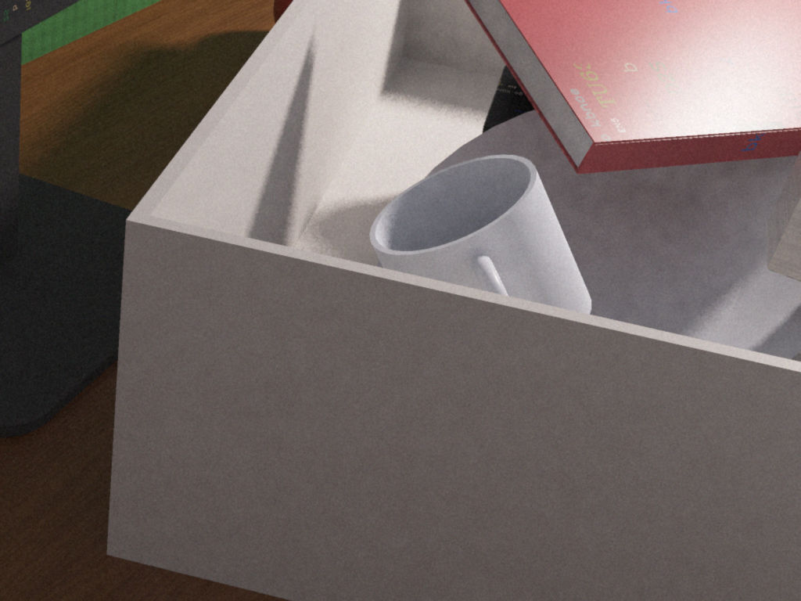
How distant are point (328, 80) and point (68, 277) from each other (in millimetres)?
188

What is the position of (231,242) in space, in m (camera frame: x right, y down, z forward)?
(-0.066, -0.022, 0.677)

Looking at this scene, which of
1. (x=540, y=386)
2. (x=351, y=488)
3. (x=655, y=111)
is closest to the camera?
(x=540, y=386)

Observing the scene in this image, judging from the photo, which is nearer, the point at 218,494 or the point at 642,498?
the point at 642,498

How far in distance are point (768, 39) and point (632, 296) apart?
0.17 meters

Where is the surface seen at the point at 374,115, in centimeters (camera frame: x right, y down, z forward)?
(-1.8, -12.5, 118.0)

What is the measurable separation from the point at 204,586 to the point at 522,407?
17.4cm

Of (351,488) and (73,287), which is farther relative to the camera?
(73,287)

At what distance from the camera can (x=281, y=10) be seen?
121.9 centimetres

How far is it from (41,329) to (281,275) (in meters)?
0.26

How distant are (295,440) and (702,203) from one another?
0.35 metres

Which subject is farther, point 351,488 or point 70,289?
point 70,289

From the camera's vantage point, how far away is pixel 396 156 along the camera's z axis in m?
1.13

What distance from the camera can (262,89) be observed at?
0.84m

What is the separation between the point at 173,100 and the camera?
1.17 meters

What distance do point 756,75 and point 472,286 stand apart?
0.24 meters

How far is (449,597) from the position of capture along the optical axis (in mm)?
740

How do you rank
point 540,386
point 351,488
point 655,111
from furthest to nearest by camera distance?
point 655,111
point 351,488
point 540,386

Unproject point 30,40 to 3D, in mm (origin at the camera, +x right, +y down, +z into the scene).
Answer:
(-251, -176, 1179)

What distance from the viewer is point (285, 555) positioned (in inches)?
29.44

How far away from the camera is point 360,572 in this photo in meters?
0.74

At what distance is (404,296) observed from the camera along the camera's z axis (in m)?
0.67

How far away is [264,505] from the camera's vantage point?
73.7cm
